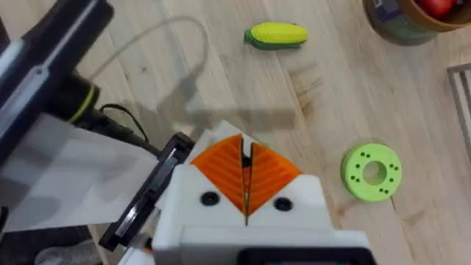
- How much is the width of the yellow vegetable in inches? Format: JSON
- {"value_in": 1.4}
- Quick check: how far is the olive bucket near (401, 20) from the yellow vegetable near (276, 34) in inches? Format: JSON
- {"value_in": 6.4}
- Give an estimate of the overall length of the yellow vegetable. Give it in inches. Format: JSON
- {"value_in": 3.5}
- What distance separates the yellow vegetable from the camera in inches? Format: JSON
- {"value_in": 14.6}
